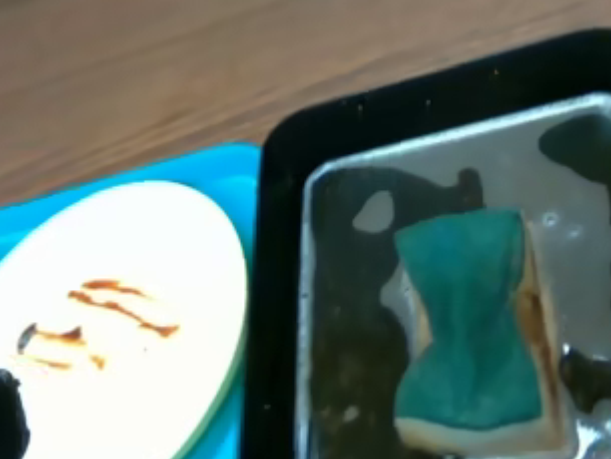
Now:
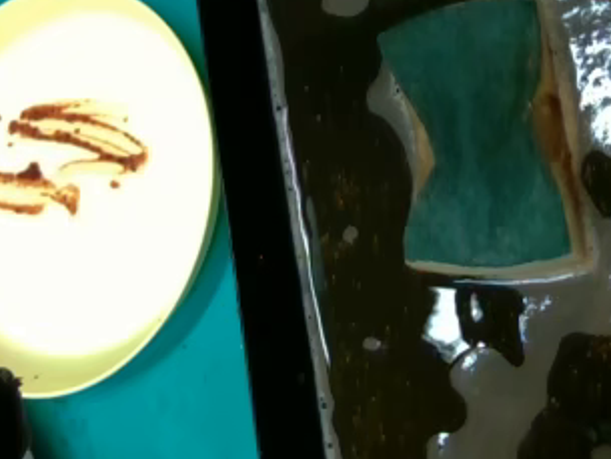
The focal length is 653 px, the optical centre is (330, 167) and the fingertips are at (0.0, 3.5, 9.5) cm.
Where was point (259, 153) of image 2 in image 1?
[282, 326]
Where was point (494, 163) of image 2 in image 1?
[480, 338]
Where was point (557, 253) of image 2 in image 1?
[530, 416]
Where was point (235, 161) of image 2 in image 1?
[259, 323]
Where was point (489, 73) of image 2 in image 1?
[481, 265]
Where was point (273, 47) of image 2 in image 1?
[309, 248]
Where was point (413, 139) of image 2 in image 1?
[415, 327]
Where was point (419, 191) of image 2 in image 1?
[414, 362]
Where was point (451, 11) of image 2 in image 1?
[455, 218]
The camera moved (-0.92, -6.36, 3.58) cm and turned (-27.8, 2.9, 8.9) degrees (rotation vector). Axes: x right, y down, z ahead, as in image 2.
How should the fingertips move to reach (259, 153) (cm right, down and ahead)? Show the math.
In image 1: (282, 326)
Lens distortion: small
Without the rotation = (282, 326) rotated by (27.8, -2.9, -8.9) degrees = (248, 12)
Shift in y = 12 - 153 = -141 px
Pixels from centre = 12 - 167 = -155 px
Depth = (focal length * move down - pixels from centre * move ahead) / shift = (653 * (-6.36) - (-155) * 3.58) / (-141) = (-4153.08 - (-554.9)) / (-141) = -3598.18 / (-141) = 25.5 cm
Right of the camera = (x - centre x) * depth / focal length = (259 - 330) * 25.5 / 653 = -2.8 cm
Down from the camera = (y - centre y) * depth / focal length = (153 - 167) * 25.5 / 653 = -0.5 cm
Offset = (right, down, depth) - fingertips = (-2.8, -0.5, 25.5) - (0.0, 3.5, 9.5) = (-2.8, -4.0, 16.0) cm
Would the fingertips close on that exact spot? no
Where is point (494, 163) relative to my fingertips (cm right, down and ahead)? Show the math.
In image 1: (480, 338)
Lens distortion: small
Without the rotation = (480, 338) rotated by (27.8, -2.9, -8.9) degrees = (445, -7)
Shift in y = -7 - 163 = -170 px
Pixels from centre = -7 - 167 = -174 px
Depth = (focal length * move down - pixels from centre * move ahead) / shift = (653 * (-6.36) - (-174) * 3.58) / (-170) = (-4153.08 - (-622.92)) / (-170) = -3530.16 / (-170) = 20.8 cm
Right of the camera = (x - centre x) * depth / focal length = (494 - 330) * 20.8 / 653 = 5.2 cm
Down from the camera = (y - centre y) * depth / focal length = (163 - 167) * 20.8 / 653 = -0.1 cm
Offset = (right, down, depth) - fingertips = (5.2, -0.1, 20.8) - (0.0, 3.5, 9.5) = (5.2, -3.6, 11.3) cm
Would the fingertips close on that exact spot? no
